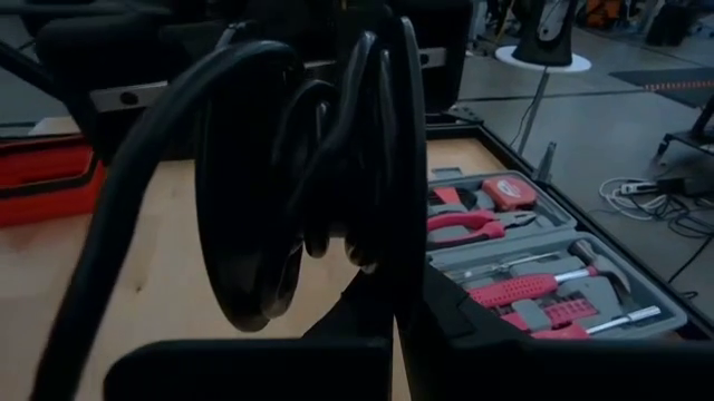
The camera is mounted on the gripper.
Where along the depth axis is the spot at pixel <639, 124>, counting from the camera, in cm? Roughly 278.1 cm.
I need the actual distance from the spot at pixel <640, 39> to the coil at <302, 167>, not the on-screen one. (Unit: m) Roughly 6.265 m.
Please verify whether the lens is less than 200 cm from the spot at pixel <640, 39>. No.
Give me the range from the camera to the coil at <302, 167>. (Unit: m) Roughly 0.089 m.
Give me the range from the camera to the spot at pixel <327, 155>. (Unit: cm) Roughly 8.4 cm.
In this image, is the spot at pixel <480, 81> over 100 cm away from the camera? Yes.
